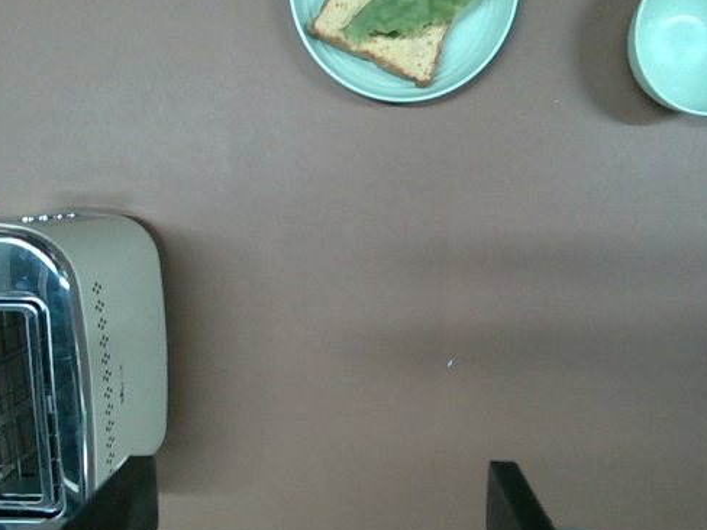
gripper advance to level with the toaster at <45, 300> (mm): 213
the toaster at <45, 300> side relative to gripper (left/right): left
